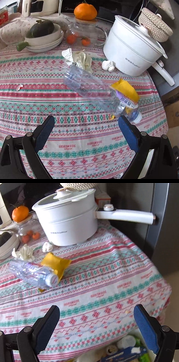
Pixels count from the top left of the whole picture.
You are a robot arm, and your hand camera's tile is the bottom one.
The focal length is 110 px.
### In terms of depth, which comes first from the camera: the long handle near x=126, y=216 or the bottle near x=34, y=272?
The bottle.

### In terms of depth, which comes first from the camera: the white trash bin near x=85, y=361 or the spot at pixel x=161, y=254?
The white trash bin near x=85, y=361.

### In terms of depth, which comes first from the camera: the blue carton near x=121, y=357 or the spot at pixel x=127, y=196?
The blue carton near x=121, y=357.

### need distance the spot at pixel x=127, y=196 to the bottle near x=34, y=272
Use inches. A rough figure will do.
Roughly 21 in.

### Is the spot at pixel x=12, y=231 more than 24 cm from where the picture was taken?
Yes.

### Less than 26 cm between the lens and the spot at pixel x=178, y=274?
No.

